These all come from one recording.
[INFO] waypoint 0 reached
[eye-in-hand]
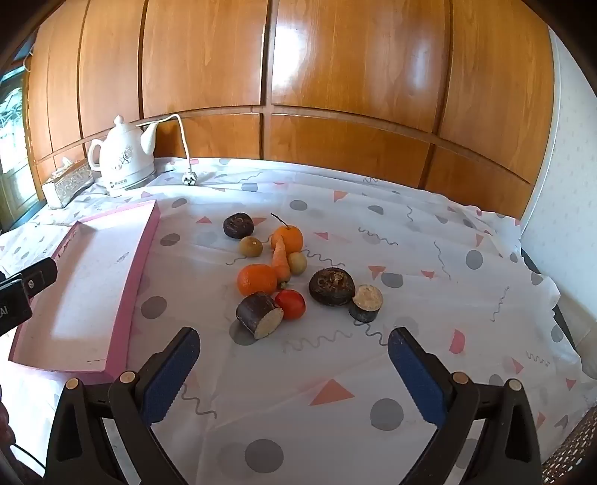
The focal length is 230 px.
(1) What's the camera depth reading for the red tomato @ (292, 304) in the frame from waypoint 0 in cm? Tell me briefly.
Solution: Roughly 20.6 cm from the viewpoint.
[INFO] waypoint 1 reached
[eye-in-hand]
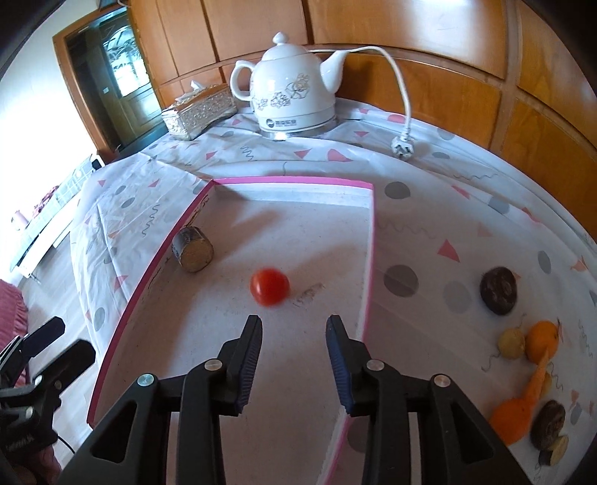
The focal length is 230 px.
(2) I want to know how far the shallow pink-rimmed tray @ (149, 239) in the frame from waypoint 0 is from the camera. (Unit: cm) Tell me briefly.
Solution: The camera is 27.4 cm from the shallow pink-rimmed tray @ (149, 239) in the frame from waypoint 0.
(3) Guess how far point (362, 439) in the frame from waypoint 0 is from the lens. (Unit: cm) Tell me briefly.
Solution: It's roughly 12.7 cm from the lens.
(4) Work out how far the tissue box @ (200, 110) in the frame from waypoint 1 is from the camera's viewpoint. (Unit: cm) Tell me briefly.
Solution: 42.6 cm or so.
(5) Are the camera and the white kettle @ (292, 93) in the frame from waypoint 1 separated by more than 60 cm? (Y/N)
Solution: N.
